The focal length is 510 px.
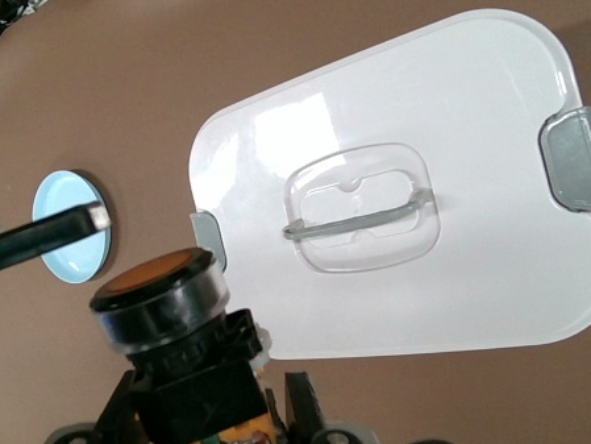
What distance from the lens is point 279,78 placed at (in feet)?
1.993

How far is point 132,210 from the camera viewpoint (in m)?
0.753

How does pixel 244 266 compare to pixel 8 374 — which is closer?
pixel 244 266

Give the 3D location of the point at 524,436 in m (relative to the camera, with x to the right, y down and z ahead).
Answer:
(0.229, 0.216, 0.537)

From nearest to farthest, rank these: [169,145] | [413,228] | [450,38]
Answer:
[450,38], [413,228], [169,145]

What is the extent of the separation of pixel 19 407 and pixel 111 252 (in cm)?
45.6

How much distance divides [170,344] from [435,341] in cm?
32.3

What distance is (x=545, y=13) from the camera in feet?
1.559

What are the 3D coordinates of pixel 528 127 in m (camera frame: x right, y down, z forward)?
(0.156, -0.064, 0.354)

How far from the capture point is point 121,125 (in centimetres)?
74.0

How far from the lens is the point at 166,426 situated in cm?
12.4

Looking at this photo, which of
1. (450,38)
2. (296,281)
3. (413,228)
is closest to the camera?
(450,38)

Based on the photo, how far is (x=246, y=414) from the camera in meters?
0.127

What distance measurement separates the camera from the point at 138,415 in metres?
0.128

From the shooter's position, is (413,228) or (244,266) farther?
(244,266)

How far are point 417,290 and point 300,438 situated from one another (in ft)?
0.977

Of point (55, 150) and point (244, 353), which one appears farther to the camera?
point (55, 150)

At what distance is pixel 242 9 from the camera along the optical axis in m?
0.618

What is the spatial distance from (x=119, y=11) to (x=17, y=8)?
0.242 meters

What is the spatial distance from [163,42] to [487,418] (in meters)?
0.603

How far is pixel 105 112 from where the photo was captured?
2.464 ft

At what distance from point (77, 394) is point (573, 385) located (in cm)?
76.5

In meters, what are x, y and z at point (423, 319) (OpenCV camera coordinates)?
(0.098, 0.076, 0.408)
